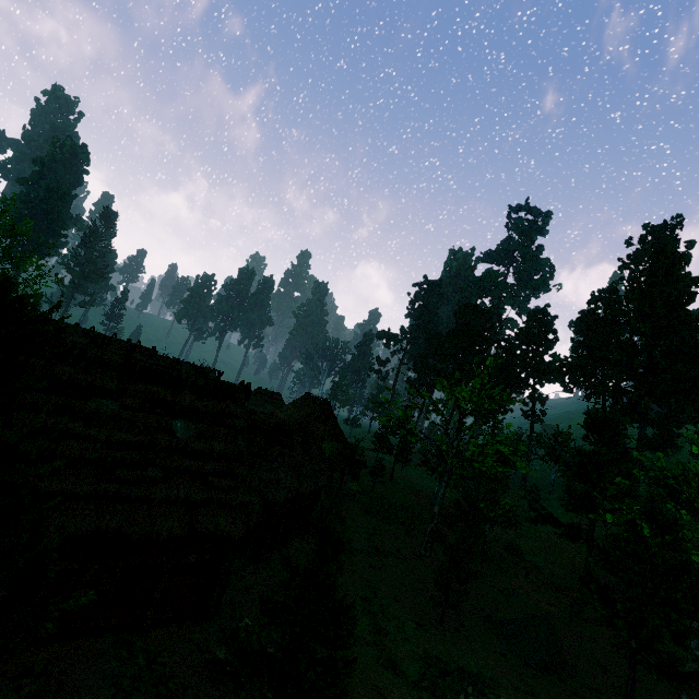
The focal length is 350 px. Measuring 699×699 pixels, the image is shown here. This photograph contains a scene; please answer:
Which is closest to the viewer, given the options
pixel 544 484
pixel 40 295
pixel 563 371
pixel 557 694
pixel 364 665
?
pixel 40 295

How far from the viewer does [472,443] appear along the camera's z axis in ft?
80.8

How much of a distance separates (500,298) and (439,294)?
50.8 feet

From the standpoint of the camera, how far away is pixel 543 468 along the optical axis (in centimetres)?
6806

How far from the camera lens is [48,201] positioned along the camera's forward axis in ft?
240

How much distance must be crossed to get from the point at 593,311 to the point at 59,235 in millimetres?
101201

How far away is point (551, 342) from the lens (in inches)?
2295

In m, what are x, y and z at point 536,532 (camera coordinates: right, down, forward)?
(18.99, 18.55, 35.44)

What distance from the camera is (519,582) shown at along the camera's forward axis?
24.8m

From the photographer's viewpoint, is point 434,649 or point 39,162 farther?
point 39,162

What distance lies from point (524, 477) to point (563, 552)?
2292 centimetres

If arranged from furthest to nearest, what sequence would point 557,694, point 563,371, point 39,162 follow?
point 39,162 > point 563,371 > point 557,694

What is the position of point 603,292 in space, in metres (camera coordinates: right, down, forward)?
(36.46, -8.23, 50.19)

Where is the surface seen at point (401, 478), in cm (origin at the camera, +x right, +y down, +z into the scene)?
(680, 1695, 4578)

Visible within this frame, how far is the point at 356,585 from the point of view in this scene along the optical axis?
18422mm

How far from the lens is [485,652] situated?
1599cm

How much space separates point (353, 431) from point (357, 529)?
5364 centimetres

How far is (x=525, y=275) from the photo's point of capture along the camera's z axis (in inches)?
2958

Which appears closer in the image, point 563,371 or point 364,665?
point 364,665

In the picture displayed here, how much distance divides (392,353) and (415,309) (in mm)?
11798

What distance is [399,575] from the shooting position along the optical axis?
21.4 metres

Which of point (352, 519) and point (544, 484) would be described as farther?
point (544, 484)

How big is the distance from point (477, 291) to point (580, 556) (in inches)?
2036
